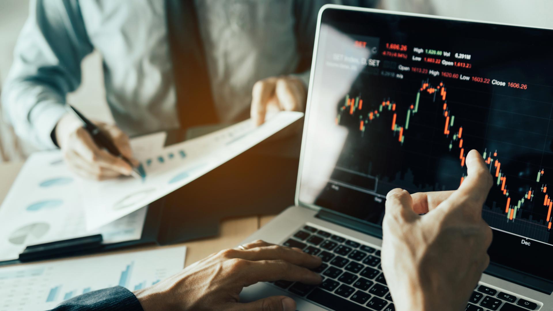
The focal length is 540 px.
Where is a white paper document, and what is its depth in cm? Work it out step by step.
Position in the image: (174, 168)
Endpoints: (86, 210), (302, 113)
Apparent size = sqrt((302 - 86)^2 + (210 - 113)^2) = 237 px
Actual size ≈ 28.0 cm
Depth = focal length * actual size / apparent size = 540 * 28.0 / 237 = 63.8 cm
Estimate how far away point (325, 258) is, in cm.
51.9
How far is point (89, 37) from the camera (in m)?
0.90
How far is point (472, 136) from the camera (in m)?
0.49
